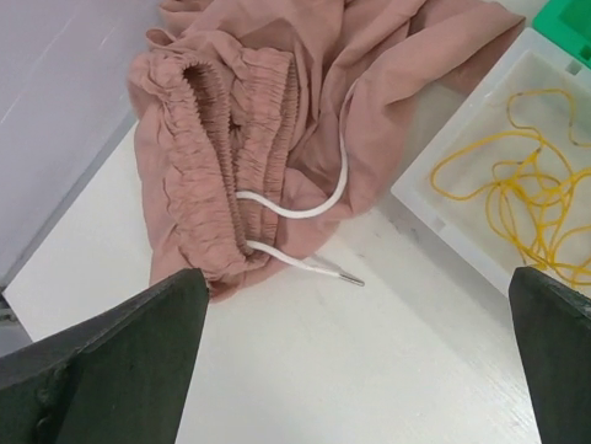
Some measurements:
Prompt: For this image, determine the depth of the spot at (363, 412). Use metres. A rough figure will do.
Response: roughly 0.39 metres

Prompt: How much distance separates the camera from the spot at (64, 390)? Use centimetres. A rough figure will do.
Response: roughly 8 centimetres

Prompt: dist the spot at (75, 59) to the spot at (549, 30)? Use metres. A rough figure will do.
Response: roughly 0.36 metres

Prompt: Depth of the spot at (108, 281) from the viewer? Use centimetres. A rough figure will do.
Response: roughly 50 centimetres

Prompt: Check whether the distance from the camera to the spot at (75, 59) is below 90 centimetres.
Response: yes

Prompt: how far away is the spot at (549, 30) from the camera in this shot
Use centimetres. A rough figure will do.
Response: roughly 27 centimetres

